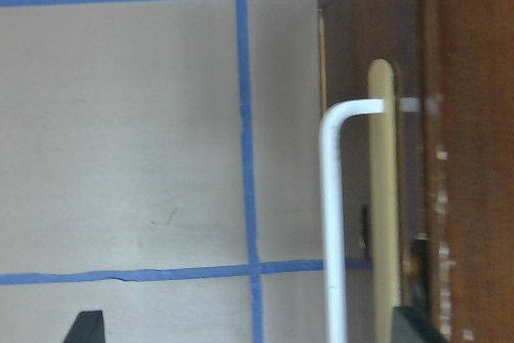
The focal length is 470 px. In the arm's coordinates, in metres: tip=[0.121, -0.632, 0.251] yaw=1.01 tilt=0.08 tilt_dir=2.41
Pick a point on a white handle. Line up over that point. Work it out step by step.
White handle: pixel (340, 112)
Going straight down, the gripper lands at: (221, 204)
Gap right in the image ≈ 0.065 m
Gap up in the image ≈ 0.074 m
Image right, in the arm's axes = (cos(yaw), sin(yaw)) = (cos(1.01), sin(1.01)) = (0.532, 0.847)
Image up, in the arm's axes = (-sin(yaw), cos(yaw)) = (-0.847, 0.532)
Move = gap right · image right + gap up · image up = 0.065 · (0.532, 0.847) + 0.074 · (-0.847, 0.532) = (-0.028, 0.094) m
Goal = tip + move = (0.121, -0.632) + (-0.028, 0.094) = (0.093, -0.538) m
Length of the move = √((-0.028)² + 0.094²) = 0.098 m
Lined up to begin with (within 0.02 m)? 0.098 ≥ 0.02, so no
